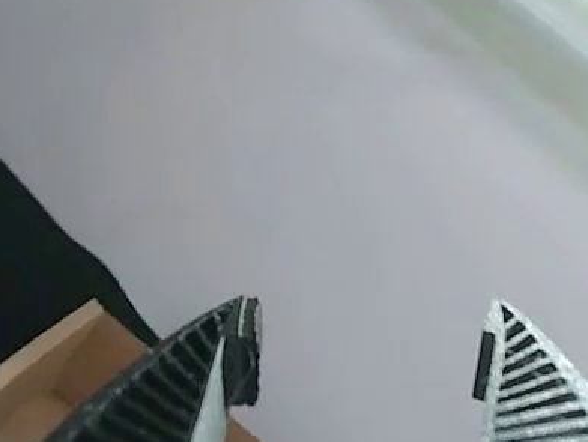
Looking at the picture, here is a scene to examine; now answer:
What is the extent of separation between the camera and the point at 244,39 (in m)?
0.361

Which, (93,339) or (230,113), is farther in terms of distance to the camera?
(230,113)

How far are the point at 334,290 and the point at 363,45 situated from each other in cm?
12.6

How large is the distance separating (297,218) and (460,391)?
11.8 centimetres

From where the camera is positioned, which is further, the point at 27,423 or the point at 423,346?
the point at 423,346

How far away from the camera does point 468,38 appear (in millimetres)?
326

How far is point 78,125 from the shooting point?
388 mm

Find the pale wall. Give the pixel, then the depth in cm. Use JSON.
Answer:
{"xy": [274, 86], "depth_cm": 35.6}

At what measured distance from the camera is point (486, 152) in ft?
1.067

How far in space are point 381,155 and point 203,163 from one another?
96 millimetres

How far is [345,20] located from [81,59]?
0.498 ft

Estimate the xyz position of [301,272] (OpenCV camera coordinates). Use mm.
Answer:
(4, 27, 349)

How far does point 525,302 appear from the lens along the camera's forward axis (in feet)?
1.045

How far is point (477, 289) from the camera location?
1.065 feet

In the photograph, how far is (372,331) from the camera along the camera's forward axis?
1.110 feet

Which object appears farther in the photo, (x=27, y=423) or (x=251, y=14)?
(x=251, y=14)

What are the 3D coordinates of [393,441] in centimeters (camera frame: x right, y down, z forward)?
(4.9, 10.9, 33.3)

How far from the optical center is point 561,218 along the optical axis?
1.033 ft
